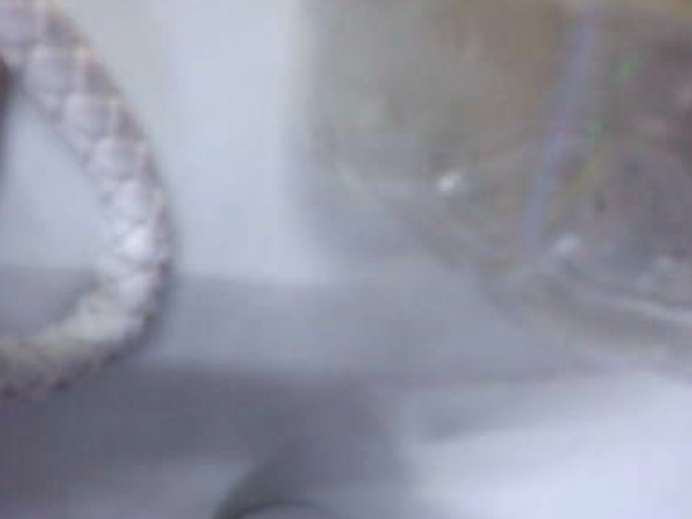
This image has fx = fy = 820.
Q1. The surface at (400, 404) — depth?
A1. 0.126 metres

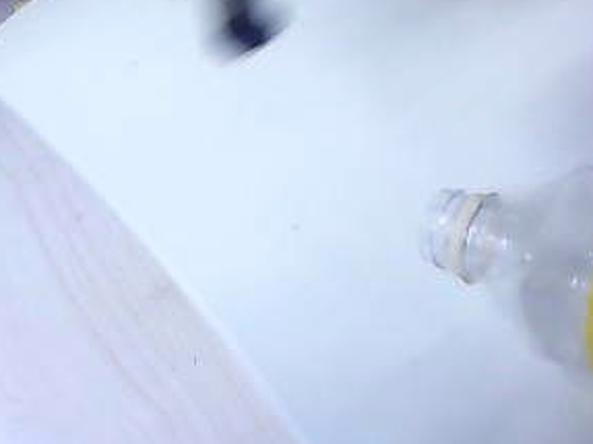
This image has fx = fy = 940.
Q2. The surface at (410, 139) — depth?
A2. 0.421 metres

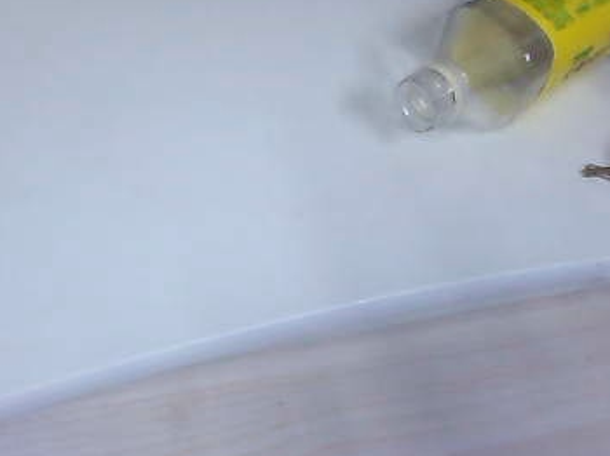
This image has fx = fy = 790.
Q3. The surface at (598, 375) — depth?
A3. 0.422 metres

